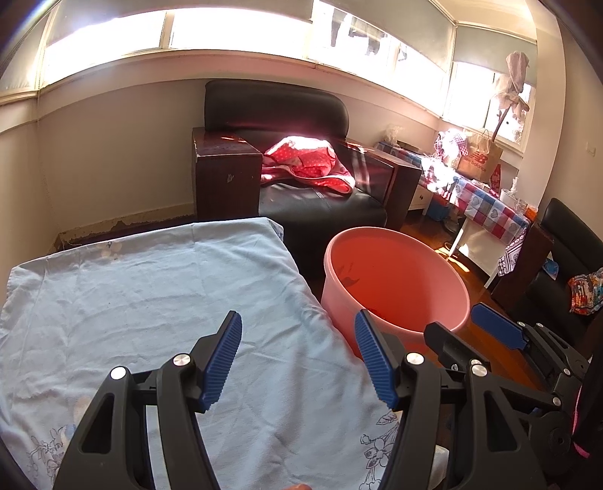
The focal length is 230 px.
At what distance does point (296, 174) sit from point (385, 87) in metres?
1.150

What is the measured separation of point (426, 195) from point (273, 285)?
75.00 inches

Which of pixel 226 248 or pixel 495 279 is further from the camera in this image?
pixel 495 279

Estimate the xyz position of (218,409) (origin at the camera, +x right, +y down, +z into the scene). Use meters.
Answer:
(-0.071, 0.135, 0.163)

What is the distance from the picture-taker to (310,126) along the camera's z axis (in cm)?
109.6

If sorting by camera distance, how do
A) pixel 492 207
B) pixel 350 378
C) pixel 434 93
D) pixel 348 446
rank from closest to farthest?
1. pixel 348 446
2. pixel 350 378
3. pixel 492 207
4. pixel 434 93

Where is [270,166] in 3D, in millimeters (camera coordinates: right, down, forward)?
(-118, -365, 890)

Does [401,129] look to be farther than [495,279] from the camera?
Yes

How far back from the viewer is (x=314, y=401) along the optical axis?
182 mm

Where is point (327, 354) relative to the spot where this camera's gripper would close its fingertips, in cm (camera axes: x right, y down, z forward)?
(2.9, 6.5, 8.8)

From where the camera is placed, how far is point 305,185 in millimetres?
909

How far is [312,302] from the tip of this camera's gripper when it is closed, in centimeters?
14.5

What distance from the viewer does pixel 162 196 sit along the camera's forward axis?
1146 mm

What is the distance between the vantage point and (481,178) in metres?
1.283

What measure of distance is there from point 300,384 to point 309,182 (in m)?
0.836

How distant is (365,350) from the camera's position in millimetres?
99

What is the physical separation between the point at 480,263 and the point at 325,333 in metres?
1.526

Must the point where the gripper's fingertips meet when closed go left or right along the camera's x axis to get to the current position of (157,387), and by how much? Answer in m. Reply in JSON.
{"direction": "left", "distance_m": 0.046}

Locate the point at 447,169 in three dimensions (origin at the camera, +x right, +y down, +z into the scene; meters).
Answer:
(1.047, -0.614, 1.314)

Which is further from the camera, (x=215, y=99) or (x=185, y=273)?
(x=215, y=99)

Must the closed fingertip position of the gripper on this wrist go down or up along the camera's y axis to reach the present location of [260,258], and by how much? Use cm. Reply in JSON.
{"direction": "up", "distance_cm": 3.2}

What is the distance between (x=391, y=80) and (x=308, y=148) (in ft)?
4.121

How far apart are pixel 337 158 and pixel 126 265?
1.116 meters

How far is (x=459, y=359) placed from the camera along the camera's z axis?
96mm

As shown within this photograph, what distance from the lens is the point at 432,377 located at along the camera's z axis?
6.3 centimetres

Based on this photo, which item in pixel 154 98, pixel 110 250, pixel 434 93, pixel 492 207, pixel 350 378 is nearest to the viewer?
pixel 350 378

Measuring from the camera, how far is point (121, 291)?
0.238m
